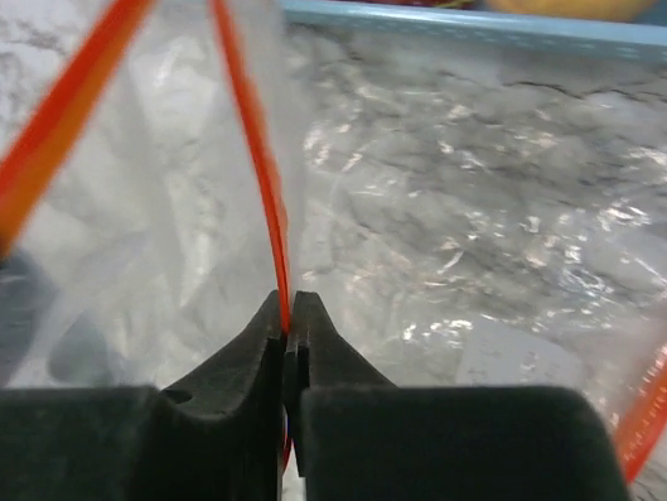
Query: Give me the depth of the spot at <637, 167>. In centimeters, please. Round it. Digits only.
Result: 23
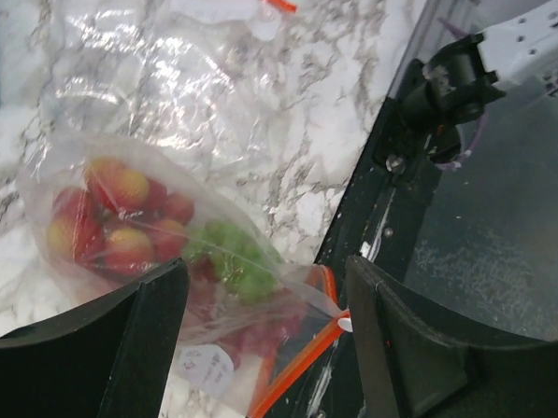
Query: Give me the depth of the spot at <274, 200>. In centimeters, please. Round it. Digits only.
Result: 44
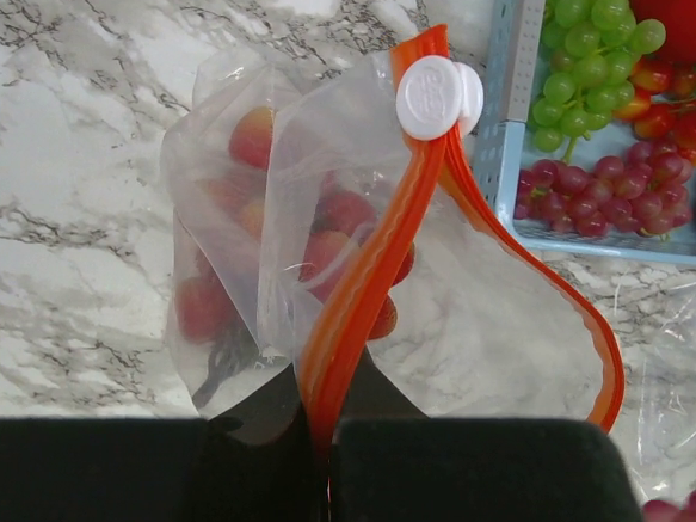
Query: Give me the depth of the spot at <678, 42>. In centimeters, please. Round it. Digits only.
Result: 28
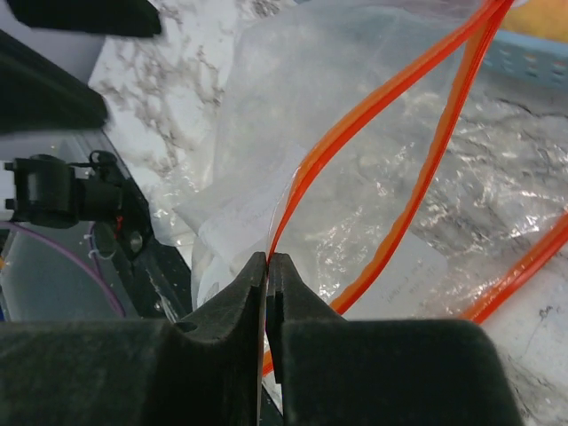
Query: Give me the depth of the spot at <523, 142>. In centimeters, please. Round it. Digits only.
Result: 24
